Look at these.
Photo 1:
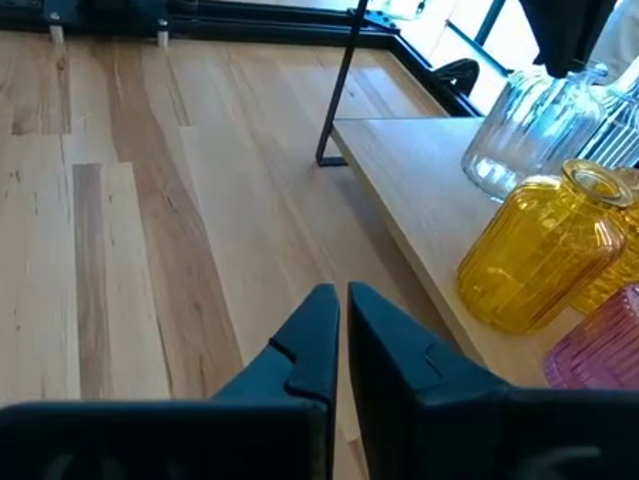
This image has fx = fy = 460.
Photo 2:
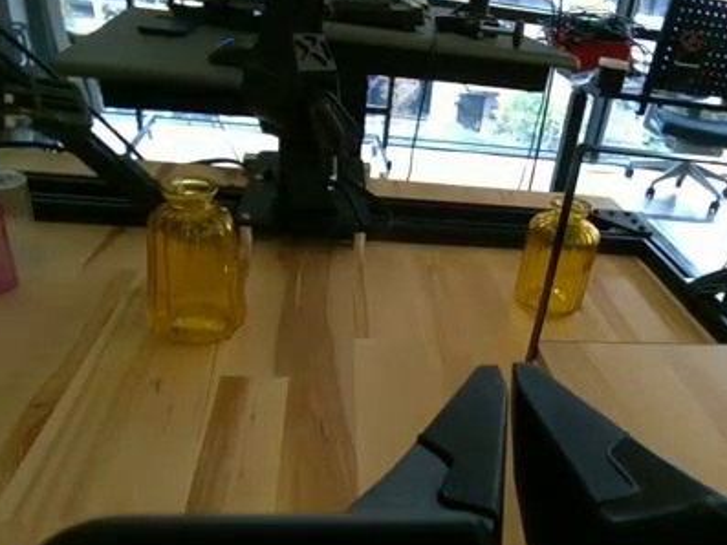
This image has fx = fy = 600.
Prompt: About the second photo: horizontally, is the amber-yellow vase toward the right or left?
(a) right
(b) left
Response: b

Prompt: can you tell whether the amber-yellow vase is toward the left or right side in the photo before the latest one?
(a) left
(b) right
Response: b

